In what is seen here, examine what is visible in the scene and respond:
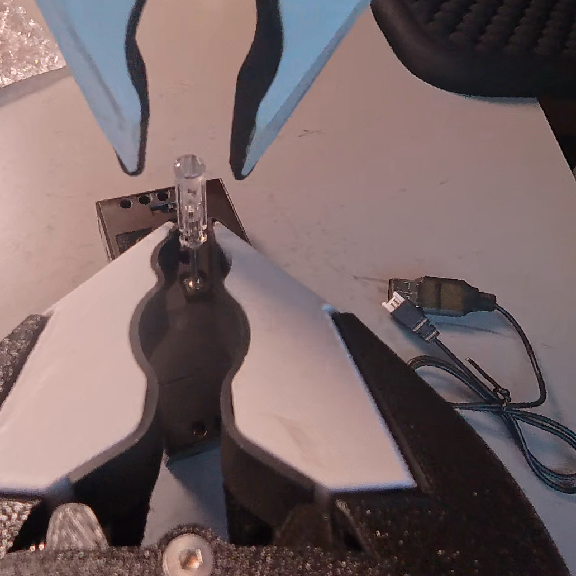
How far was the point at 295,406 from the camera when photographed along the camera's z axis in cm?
7.8

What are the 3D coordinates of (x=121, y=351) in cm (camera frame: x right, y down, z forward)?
(-3.3, 1.2, 8.3)

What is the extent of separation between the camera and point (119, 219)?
0.172 metres

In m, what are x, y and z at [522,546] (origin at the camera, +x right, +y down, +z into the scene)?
(0.029, 0.033, 0.065)

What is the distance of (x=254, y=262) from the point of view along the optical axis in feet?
0.376

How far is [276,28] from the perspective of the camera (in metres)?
0.091

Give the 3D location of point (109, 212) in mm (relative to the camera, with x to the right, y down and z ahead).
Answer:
(-74, -31, 172)

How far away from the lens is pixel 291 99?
107 millimetres

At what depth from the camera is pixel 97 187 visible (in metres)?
0.203

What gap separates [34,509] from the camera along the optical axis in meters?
0.056

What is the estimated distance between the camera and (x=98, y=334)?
0.281ft

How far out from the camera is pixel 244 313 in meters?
0.098
